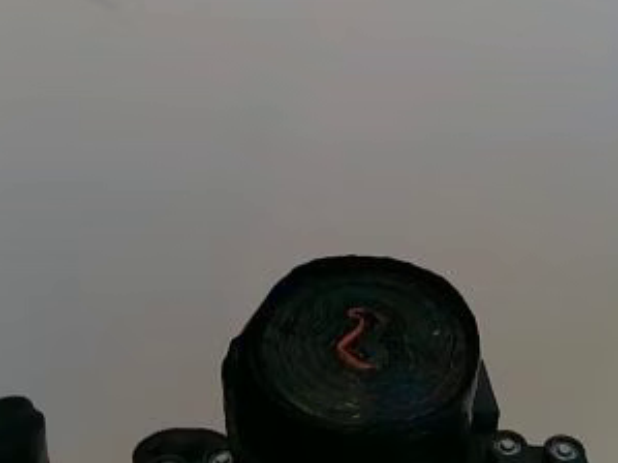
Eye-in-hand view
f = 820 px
Query: Quick one: depth of pixel (306, 85)?
A. 77.3 cm B. 29.1 cm C. 125.9 cm D. 47.4 cm
Result: D. 47.4 cm
Query: Along the viewing direction, how far away is pixel (52, 278)?
A. 30.4 cm B. 58.9 cm
Result: B. 58.9 cm
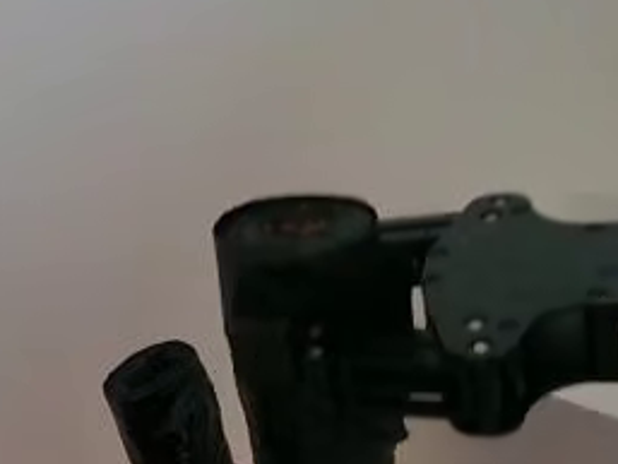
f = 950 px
Query: Quick one: depth of pixel (349, 126)?
A. 131.7 cm B. 65.0 cm
Result: B. 65.0 cm
Query: Along the viewing direction, how far away is pixel (544, 155)?
A. 41.0 cm B. 146.4 cm C. 77.5 cm D. 21.7 cm
Result: C. 77.5 cm
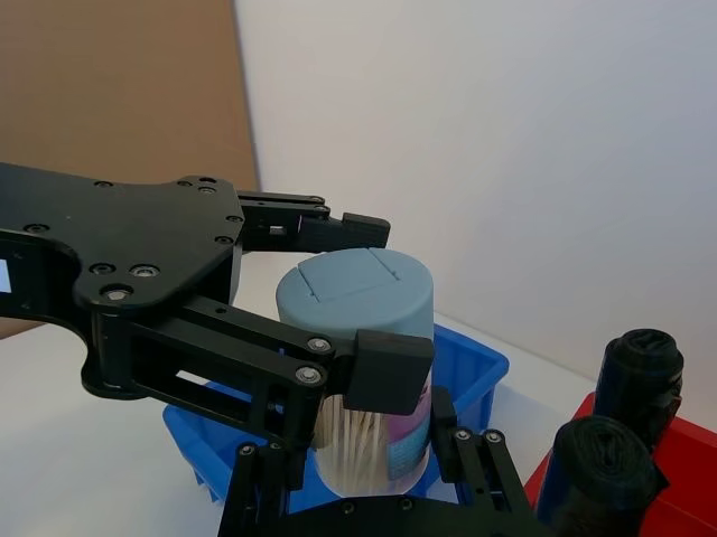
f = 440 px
Query: Quick one: depth of pixel (376, 263)?
A. 8.1 cm B. 14.0 cm
Result: B. 14.0 cm
Query: Along the viewing direction, how far away is pixel (427, 483)?
A. 63.4 cm B. 116.8 cm C. 34.4 cm
Result: C. 34.4 cm
